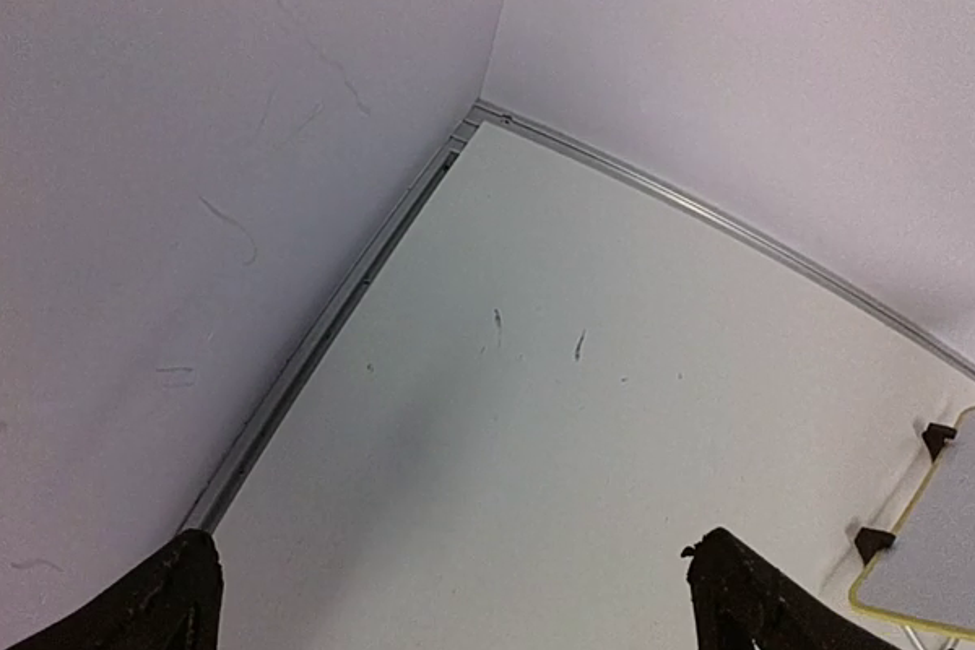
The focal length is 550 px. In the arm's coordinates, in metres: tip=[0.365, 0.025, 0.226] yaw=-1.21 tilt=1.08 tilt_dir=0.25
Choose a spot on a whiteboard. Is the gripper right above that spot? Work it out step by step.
Whiteboard: at (574, 382)
Going straight down, the gripper lands at: (381, 605)
Gap right in the image ~ 0.125 m
Gap up in the image ~ 0.152 m
Image right, in the arm's axes = (cos(yaw), sin(yaw)) = (cos(-1.21), sin(-1.21)) = (0.353, -0.936)
Image up, in the arm's axes = (-sin(yaw), cos(yaw)) = (0.936, 0.353)
Move = gap right * image right + gap up * image up = 0.125 * (0.353, -0.936) + 0.152 * (0.936, 0.353) = (0.186, -0.063) m
New position = tip + move = (0.365, 0.025) + (0.186, -0.063) = (0.551, -0.038) m
Length of the move = sqrt(0.186**2 + (-0.063)**2) = 0.196 m
Lined up (within 0.02 m)? 0.196 >= 0.02, so no
